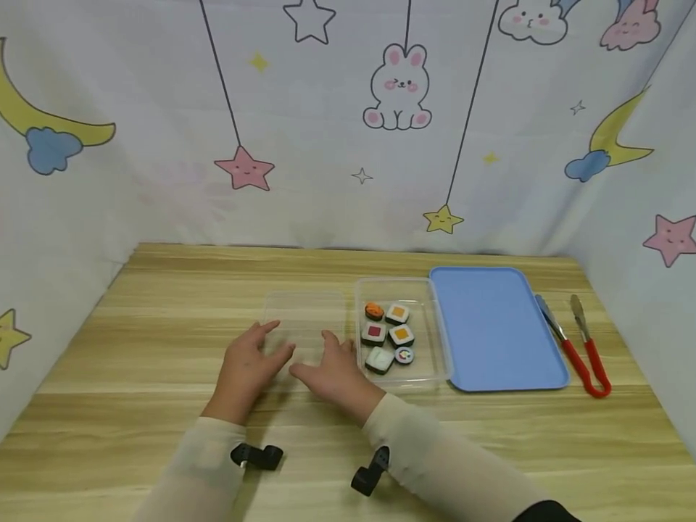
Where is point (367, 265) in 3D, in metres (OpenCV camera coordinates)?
(0.045, 0.012, 0.773)

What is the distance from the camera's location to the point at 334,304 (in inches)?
27.11

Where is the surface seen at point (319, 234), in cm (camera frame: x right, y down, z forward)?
(-5.9, -6.4, 79.6)

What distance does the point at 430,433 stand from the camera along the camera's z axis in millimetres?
418

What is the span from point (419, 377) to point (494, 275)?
1.023 feet

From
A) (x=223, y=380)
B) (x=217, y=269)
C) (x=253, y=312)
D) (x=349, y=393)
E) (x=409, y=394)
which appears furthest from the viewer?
(x=217, y=269)

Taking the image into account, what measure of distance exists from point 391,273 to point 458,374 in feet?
0.867

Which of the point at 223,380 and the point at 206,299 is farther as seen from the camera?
the point at 206,299

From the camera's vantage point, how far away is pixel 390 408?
1.432ft

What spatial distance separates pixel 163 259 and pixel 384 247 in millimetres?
456

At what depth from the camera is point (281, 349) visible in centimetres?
58.2

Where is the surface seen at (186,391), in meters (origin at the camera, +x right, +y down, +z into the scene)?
(-0.239, 0.218, 0.574)

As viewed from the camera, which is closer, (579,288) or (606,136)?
(606,136)

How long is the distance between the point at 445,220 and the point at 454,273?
0.129 metres

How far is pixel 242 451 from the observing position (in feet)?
1.533

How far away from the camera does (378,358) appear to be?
59.4 centimetres

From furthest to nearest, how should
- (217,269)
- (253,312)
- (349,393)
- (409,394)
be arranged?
(217,269)
(253,312)
(409,394)
(349,393)

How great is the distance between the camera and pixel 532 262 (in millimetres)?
791

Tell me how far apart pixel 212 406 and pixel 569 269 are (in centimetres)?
77.5

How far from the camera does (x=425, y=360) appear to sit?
0.617 metres

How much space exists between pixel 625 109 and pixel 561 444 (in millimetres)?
627

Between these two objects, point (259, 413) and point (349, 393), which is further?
point (259, 413)

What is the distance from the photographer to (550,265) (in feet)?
2.585
